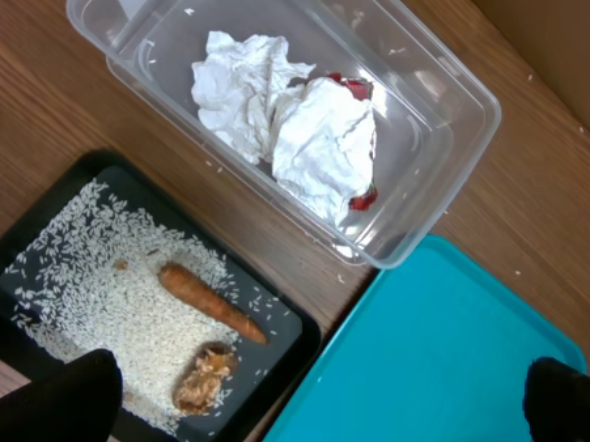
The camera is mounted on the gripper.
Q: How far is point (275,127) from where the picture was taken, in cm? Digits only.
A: 38.6
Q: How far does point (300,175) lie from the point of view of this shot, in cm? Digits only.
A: 39.0
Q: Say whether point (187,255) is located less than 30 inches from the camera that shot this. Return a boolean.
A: True
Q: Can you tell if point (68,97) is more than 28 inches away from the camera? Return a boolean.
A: False
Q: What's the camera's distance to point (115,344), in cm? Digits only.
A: 40.3
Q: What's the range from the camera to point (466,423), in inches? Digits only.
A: 18.6
